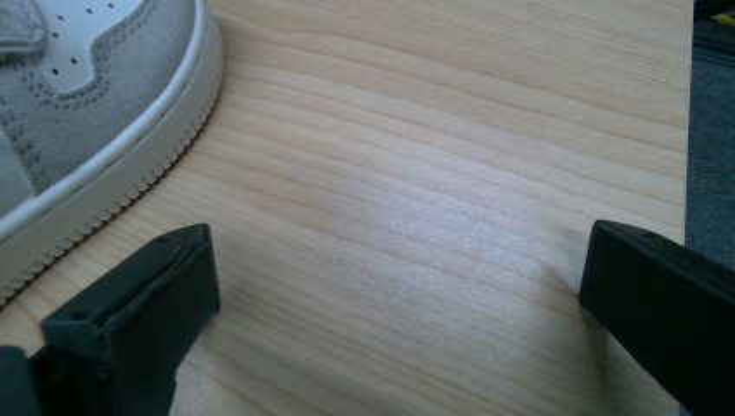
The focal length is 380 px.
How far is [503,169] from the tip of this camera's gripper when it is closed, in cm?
3.8

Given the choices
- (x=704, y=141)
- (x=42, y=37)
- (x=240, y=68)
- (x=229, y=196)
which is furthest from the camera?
(x=704, y=141)

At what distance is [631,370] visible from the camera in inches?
3.57

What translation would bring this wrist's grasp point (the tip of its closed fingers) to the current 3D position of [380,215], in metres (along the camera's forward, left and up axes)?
(-0.003, 0.005, 0.004)

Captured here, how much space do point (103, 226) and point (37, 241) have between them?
0.02m

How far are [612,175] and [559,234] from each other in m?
0.03

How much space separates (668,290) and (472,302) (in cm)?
4.3

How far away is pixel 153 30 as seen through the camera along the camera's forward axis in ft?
0.33

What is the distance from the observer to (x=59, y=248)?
99 mm

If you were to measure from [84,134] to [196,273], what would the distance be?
49 millimetres

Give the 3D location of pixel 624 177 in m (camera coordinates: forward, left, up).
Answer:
(0.114, -0.079, 0.009)

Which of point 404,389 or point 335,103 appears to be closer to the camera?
point 404,389

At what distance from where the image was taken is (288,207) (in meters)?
0.11

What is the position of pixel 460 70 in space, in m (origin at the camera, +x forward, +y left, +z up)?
(0.135, -0.033, 0.049)

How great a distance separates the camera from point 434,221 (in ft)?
0.36

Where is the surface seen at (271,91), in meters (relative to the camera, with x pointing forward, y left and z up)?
(0.132, 0.033, 0.041)

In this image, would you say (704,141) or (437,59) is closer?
(437,59)

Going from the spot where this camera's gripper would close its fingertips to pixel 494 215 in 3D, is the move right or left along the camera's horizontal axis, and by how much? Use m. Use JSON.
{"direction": "right", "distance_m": 0.028}

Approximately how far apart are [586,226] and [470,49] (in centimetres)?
7.6

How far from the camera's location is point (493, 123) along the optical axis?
4.87 inches

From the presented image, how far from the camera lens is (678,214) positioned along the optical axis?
108 mm

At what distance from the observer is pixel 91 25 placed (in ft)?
0.30

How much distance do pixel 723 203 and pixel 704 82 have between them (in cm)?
36.6

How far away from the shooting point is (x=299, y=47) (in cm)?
14.1

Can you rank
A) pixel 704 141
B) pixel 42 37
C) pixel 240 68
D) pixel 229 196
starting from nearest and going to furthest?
1. pixel 42 37
2. pixel 229 196
3. pixel 240 68
4. pixel 704 141

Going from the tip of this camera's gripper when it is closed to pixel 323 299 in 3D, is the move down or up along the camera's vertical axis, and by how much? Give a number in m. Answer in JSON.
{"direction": "down", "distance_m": 0.017}

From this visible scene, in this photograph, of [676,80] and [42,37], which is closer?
[42,37]
